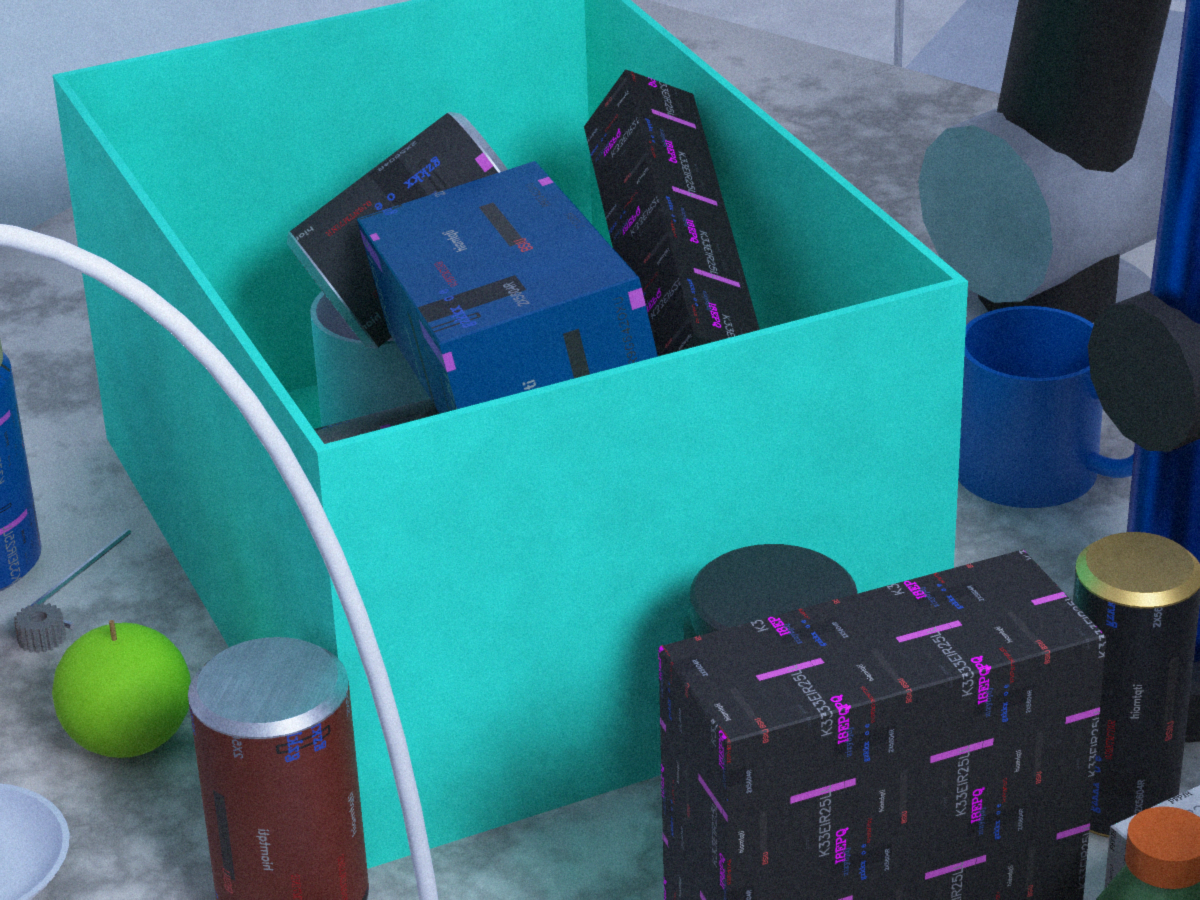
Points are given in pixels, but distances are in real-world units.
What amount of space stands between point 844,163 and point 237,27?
16.35 inches

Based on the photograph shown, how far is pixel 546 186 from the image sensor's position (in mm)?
1331

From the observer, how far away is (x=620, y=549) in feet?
3.894

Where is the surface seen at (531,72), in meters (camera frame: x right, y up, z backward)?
(-0.038, 0.208, -1.518)

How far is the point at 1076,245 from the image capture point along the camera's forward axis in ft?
4.819

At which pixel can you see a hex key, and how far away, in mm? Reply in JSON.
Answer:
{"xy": [80, 571], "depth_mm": 1411}

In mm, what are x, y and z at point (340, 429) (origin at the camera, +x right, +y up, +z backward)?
(-128, 10, -1353)

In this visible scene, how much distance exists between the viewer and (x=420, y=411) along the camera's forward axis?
4.477 feet

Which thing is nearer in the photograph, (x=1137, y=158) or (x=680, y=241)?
(x=680, y=241)

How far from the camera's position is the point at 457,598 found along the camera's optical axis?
1.162 metres

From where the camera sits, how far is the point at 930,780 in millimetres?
1011

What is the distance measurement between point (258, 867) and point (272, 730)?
0.237ft

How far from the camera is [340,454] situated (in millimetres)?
1100

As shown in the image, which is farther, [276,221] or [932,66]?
[932,66]

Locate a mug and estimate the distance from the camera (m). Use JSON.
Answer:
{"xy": [1027, 417], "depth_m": 1.408}

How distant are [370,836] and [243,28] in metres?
0.790

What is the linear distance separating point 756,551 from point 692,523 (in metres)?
0.049

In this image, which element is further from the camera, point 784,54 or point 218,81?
point 784,54

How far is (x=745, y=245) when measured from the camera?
1.393m
